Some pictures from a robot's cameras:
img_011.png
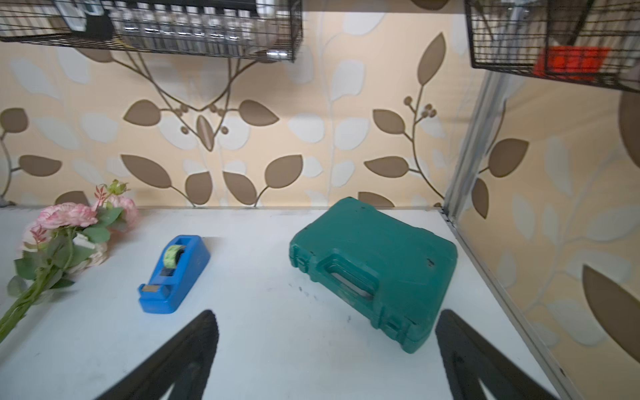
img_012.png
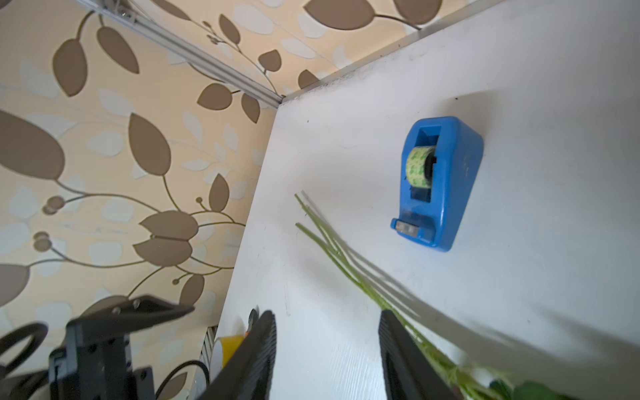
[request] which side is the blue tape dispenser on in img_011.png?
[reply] left
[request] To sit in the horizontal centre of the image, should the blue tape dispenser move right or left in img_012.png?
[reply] left
